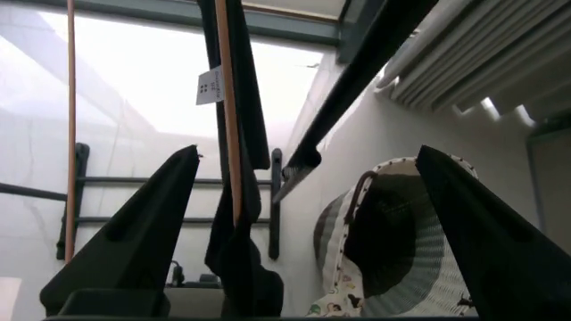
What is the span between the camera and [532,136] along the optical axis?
1239 mm

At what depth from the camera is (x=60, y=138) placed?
1009 mm

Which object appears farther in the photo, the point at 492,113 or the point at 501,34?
the point at 492,113

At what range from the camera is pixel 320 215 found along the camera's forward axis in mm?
1060

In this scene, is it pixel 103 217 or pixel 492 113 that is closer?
pixel 103 217

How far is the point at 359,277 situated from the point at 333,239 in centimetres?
15.3

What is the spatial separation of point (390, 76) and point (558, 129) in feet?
2.39

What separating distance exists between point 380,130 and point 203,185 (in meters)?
0.72

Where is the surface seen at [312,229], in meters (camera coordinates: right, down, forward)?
(0.100, 0.254, 1.063)

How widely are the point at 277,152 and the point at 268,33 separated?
0.47m

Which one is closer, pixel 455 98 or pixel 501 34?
pixel 501 34

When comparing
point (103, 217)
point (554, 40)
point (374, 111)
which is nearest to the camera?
point (554, 40)

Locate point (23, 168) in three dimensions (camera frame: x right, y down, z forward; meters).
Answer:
(-0.902, 0.029, 0.977)

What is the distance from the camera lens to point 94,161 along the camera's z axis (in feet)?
3.32

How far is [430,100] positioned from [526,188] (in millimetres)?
565

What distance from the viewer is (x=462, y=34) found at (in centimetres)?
83.6

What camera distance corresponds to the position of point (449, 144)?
3.924 feet

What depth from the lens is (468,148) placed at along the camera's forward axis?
120.4cm

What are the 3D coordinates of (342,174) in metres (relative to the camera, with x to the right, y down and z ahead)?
(0.218, 0.053, 1.115)

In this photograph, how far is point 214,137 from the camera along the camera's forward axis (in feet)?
3.52

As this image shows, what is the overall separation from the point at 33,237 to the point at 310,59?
117.2 cm

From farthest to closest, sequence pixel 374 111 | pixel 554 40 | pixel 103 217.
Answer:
pixel 374 111
pixel 103 217
pixel 554 40

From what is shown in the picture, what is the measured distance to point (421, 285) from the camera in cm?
80.0
